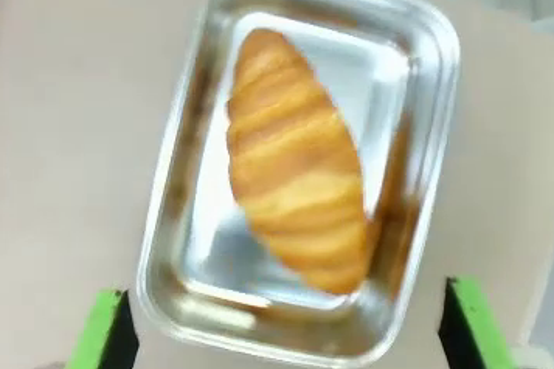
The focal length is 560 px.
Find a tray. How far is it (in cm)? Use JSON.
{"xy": [379, 47], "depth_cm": 30.7}
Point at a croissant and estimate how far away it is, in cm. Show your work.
Pixel: (297, 185)
Endpoints: (280, 35), (307, 283)
Apparent size = √((307 − 280)² + (283 − 35)²) = 249 px
Actual size ≈ 12.7 cm
Depth = focal length × actual size ÷ apparent size = 560 × 12.7 ÷ 249 = 28.6 cm
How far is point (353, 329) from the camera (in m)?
0.287
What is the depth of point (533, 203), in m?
0.317
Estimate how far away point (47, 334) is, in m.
0.303
